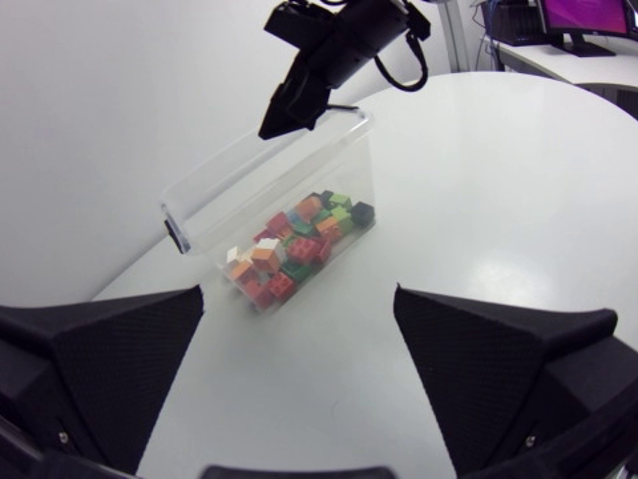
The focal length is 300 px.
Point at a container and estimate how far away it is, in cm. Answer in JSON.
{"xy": [270, 208], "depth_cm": 32.8}
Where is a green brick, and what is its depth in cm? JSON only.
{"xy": [297, 270], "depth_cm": 40.2}
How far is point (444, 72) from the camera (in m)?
1.162
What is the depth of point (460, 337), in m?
0.064
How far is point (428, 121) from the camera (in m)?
0.650
